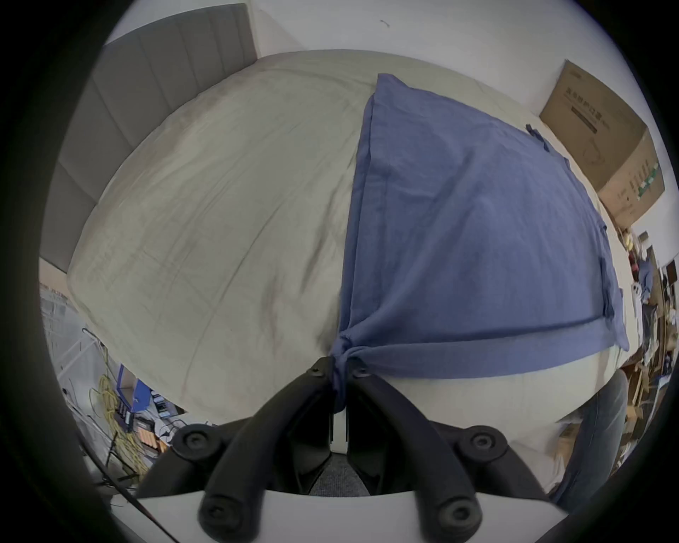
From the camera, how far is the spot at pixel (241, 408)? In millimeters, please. 103
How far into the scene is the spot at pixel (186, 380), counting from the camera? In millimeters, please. 106
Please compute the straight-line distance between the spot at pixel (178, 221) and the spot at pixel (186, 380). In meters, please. 0.149
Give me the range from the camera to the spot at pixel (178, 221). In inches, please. 6.1
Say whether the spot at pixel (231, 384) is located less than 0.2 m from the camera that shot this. yes
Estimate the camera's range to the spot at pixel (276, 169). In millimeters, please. 174
